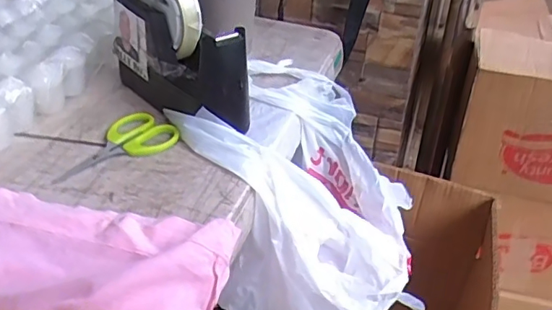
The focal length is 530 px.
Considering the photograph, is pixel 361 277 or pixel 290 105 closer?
pixel 361 277

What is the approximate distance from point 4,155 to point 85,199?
10.3 cm

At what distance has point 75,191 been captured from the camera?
44.6cm

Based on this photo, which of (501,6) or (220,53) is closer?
(220,53)

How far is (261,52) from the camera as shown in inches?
27.64

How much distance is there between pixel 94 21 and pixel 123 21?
4.23 inches

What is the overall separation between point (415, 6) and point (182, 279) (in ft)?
1.91

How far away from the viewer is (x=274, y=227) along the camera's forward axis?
18.67 inches

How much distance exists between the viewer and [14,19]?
651mm

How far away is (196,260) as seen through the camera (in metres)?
0.37

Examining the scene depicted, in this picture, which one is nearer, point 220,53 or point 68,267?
point 68,267

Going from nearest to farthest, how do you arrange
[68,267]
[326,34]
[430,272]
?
[68,267]
[326,34]
[430,272]

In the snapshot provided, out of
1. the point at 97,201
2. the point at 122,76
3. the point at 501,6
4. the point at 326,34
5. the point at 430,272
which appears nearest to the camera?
the point at 97,201

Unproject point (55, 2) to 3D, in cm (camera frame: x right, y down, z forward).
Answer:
(-27.8, -19.3, 69.5)

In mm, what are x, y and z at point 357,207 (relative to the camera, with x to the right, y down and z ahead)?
(92, 59, 589)

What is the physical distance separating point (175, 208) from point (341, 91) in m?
0.28

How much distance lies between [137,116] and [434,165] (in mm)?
669

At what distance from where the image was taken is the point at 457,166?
2.818 ft

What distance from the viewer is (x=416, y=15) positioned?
31.14 inches

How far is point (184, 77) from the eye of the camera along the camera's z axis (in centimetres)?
52.8

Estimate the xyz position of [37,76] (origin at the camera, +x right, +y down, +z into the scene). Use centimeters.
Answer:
(-22.7, -7.6, 52.7)

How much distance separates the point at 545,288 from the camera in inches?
36.18

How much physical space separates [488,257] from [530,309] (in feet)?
0.77
